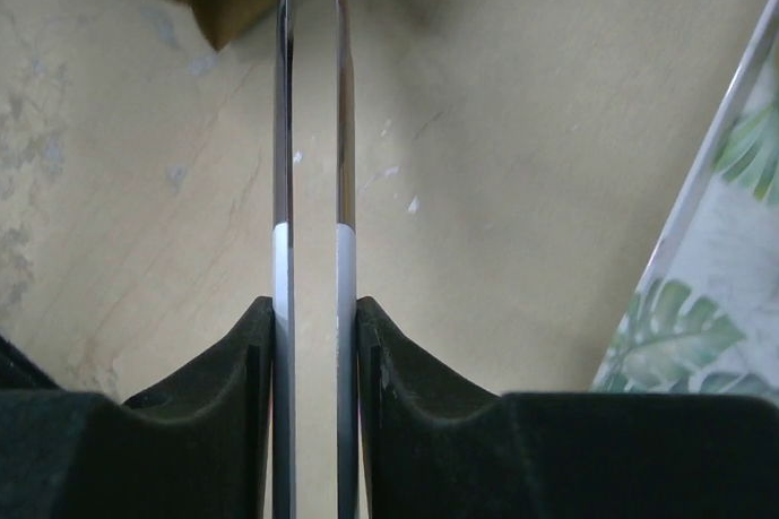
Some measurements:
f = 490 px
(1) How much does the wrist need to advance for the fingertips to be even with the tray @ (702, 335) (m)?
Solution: 0.018 metres
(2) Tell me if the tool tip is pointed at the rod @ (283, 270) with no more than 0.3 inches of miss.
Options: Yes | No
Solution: No
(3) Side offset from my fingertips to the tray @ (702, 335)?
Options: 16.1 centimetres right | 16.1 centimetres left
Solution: 16.1 centimetres right
